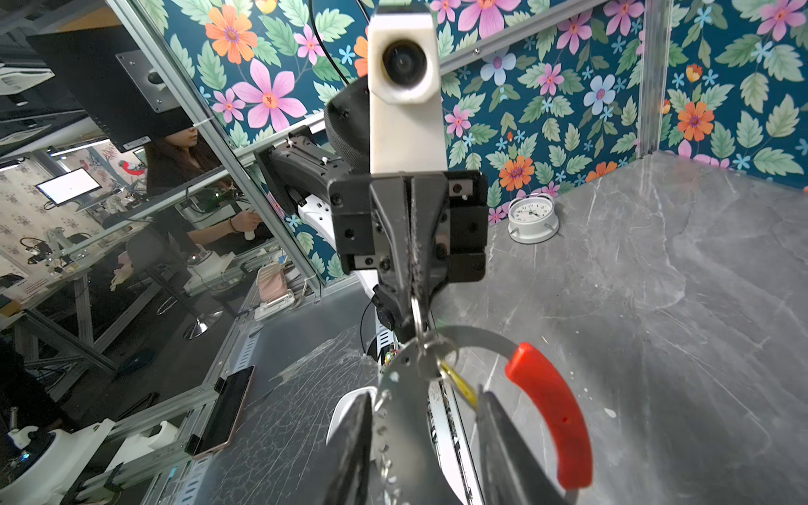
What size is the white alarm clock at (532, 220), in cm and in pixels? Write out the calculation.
Physical span ~ 12.0 cm
Edges: (527, 196), (537, 242)
Span in the image = sqrt((537 - 527)**2 + (242 - 196)**2) = 47 px
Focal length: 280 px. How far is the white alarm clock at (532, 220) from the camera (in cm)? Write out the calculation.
Distance from the camera = focal length * physical span / span in the image = 280 * 12.0 / 47 = 71.5 cm
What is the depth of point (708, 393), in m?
0.35
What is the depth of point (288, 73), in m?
0.60
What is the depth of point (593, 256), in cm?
57.2
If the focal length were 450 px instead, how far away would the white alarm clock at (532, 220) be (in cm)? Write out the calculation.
Distance from the camera = focal length * physical span / span in the image = 450 * 12.0 / 47 = 114.9 cm
